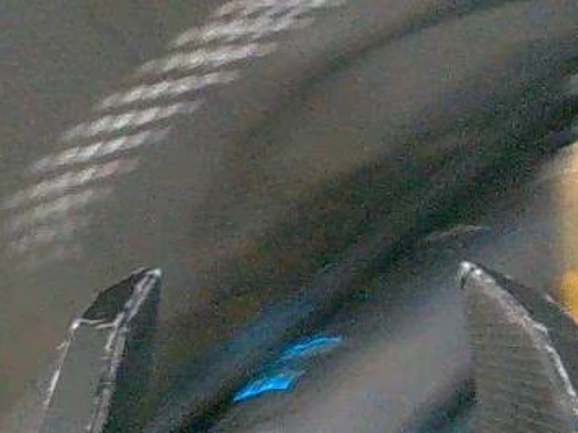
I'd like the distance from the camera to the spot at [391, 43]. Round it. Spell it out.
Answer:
Thirty-four centimetres.
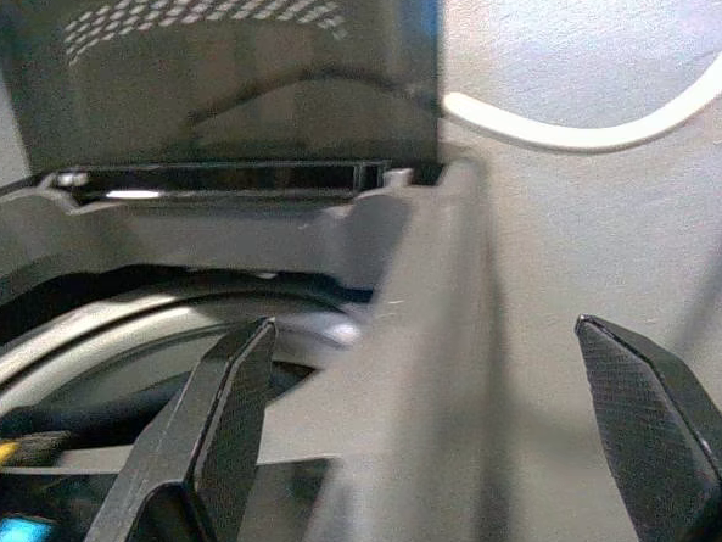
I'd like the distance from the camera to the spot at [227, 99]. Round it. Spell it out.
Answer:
Forty-four centimetres.
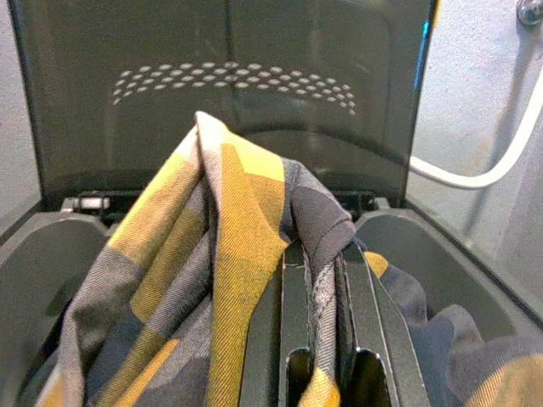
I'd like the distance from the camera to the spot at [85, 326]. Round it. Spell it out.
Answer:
Nine centimetres.
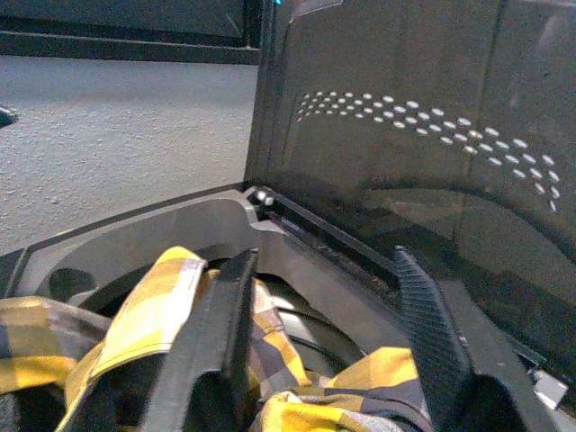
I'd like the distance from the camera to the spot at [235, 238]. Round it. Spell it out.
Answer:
Forty-seven centimetres.
